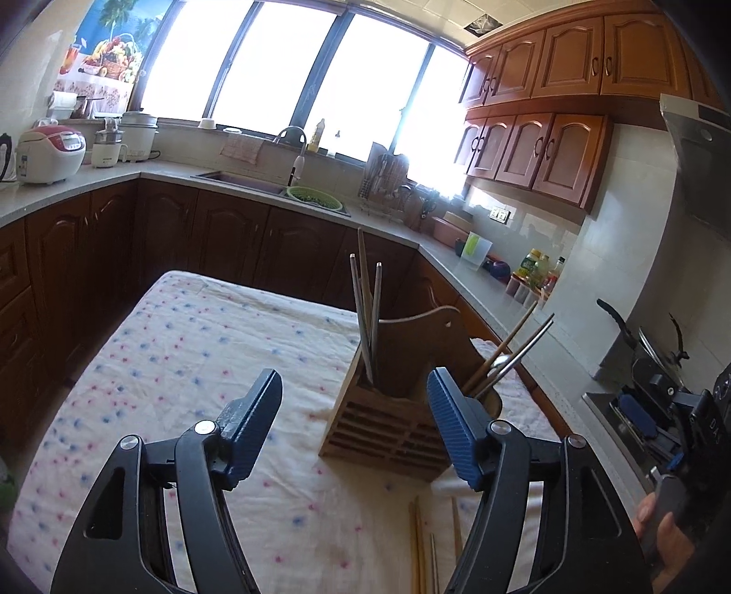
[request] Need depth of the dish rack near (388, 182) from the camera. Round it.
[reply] 1.5 metres.
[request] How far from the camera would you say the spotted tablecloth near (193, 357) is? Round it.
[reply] 0.3 metres.
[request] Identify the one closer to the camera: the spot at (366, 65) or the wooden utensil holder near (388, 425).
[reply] The wooden utensil holder near (388, 425).
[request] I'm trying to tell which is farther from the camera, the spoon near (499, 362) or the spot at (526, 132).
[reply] The spot at (526, 132).
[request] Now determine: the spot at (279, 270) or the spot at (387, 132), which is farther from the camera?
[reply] The spot at (387, 132).
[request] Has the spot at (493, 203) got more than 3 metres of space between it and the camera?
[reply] No.
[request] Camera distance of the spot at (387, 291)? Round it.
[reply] 1.4 metres.
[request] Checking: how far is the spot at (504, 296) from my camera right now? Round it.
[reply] 1.0 metres.
